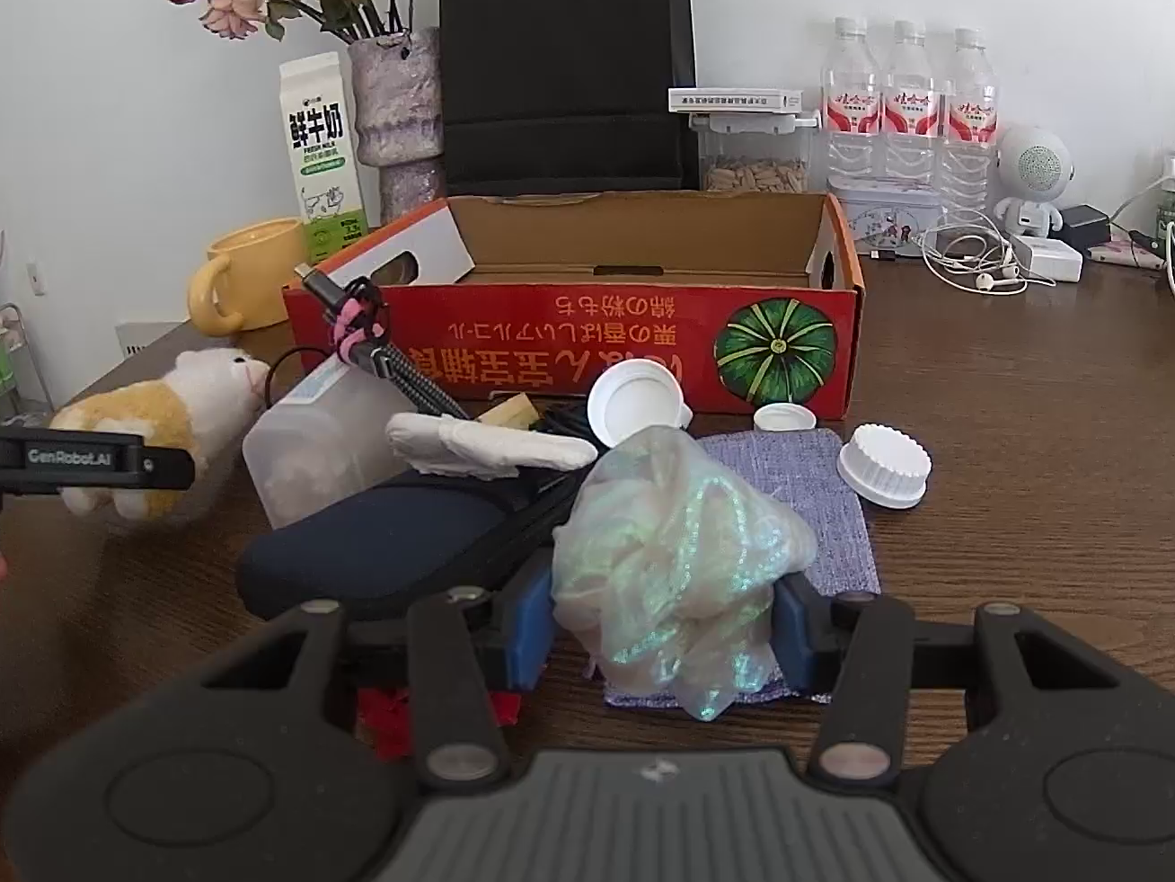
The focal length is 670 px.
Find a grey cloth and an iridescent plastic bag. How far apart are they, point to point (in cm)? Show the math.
Grey cloth: at (792, 466), depth ≈ 28.4 cm
Iridescent plastic bag: at (672, 555), depth ≈ 12.2 cm
Gap across the image ≈ 5.4 cm
Depth gap = 28.4 − 12.2 = 16.2 cm
Straight-line distance = √(gap across the image² + depth gap²) = √(5.4² + 16.2²) = 17.1 cm
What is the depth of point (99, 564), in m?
0.242
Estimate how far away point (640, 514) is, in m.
0.128
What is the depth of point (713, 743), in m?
0.181
